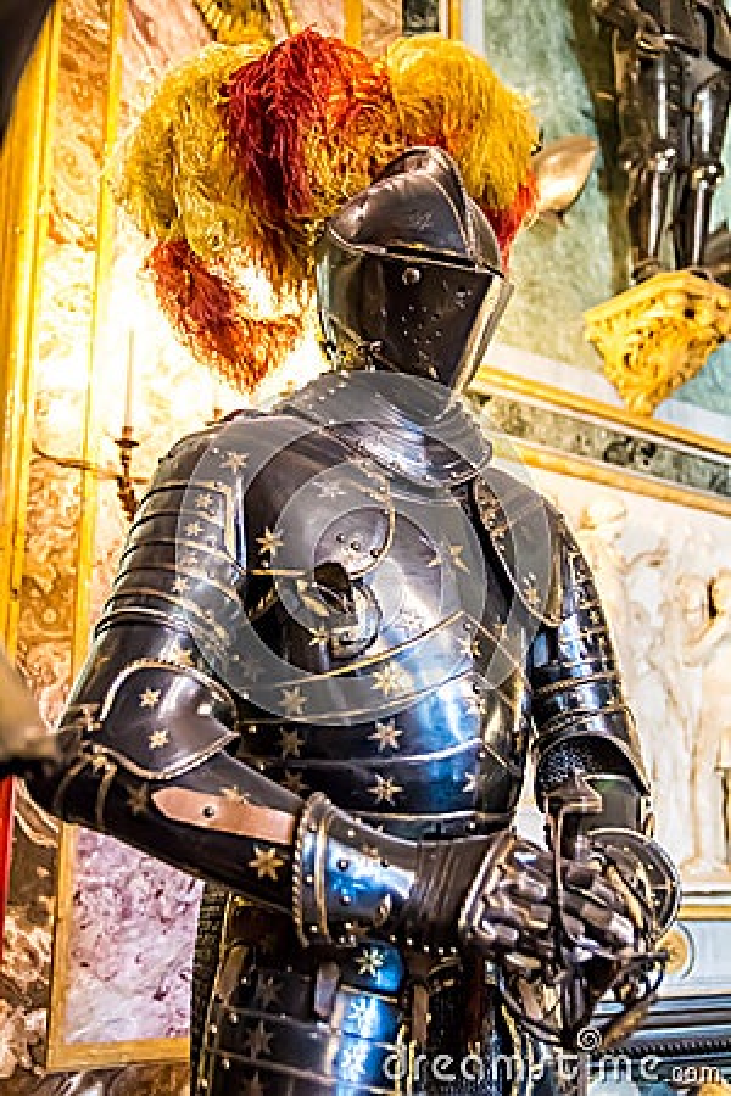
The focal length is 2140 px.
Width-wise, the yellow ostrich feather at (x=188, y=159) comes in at 16 cm.
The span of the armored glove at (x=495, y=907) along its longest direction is 41 cm.
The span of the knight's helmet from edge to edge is 25 cm.
